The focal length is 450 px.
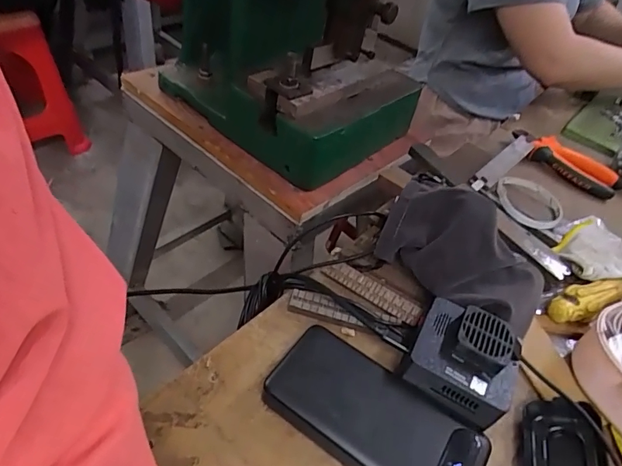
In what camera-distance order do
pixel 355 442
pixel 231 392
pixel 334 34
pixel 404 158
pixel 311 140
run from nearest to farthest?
pixel 355 442, pixel 231 392, pixel 311 140, pixel 334 34, pixel 404 158

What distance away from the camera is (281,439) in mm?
316

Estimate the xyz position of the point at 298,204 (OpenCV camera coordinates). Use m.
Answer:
(-0.015, -0.034, 0.536)

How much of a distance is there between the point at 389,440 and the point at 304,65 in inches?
17.58

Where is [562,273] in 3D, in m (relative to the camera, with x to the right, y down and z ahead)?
(0.247, 0.039, 0.439)

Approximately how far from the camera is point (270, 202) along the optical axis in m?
0.560

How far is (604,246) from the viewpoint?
1.517 ft

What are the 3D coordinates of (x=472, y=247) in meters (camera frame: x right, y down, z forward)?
(0.135, 0.012, 0.372)

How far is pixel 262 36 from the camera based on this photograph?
0.670m

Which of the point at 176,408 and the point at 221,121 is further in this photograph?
the point at 221,121

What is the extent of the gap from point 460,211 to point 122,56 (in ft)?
6.003

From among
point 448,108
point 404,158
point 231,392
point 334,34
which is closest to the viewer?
point 231,392

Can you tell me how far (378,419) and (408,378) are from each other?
0.139 feet

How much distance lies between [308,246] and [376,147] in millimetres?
169

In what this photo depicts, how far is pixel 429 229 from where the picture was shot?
15.30 inches

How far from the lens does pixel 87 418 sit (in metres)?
0.197

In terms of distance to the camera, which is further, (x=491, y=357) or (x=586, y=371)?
(x=586, y=371)

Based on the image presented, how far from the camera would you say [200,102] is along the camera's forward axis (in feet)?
2.083

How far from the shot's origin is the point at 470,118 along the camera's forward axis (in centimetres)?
93.9

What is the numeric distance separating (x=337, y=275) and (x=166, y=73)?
46.3cm

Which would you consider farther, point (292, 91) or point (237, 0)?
point (237, 0)

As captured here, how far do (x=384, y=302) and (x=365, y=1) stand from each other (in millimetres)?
318

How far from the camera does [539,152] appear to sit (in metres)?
0.598
